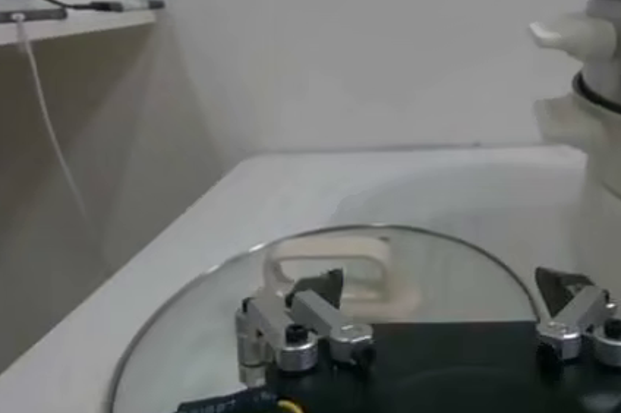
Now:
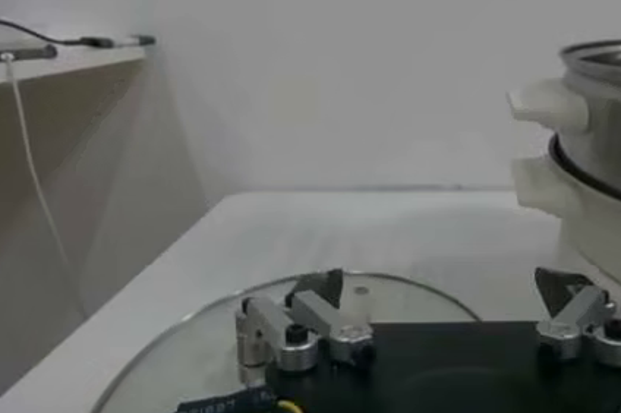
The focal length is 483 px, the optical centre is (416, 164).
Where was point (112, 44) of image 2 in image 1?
[121, 8]
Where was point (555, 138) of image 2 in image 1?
[579, 76]
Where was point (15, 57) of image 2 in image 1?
[26, 18]
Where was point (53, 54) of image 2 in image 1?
[64, 16]
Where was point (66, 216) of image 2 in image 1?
[86, 185]
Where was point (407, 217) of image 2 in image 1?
[425, 173]
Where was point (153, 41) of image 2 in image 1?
[162, 5]
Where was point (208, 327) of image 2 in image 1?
[229, 281]
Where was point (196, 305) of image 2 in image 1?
[218, 259]
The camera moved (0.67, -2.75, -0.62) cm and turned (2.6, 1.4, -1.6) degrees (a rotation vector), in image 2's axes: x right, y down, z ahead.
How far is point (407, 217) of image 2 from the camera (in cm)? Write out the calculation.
In image 1: (425, 173)
Lens distortion: small
With the camera's turn undone = (425, 173) rotated by (-2.6, -1.4, 1.6) degrees = (413, 195)
Parallax in y = 195 - 217 = -22 px
Pixels from centre = 195 - 164 = 31 px
Depth = (focal length × move down - pixels from centre × move ahead) / parallax = (483 × (-2.75) - 31 × (-0.62)) / (-22) = (-1328.25 - (-19.22)) / (-22) = -1309.03 / (-22) = 59.5 cm
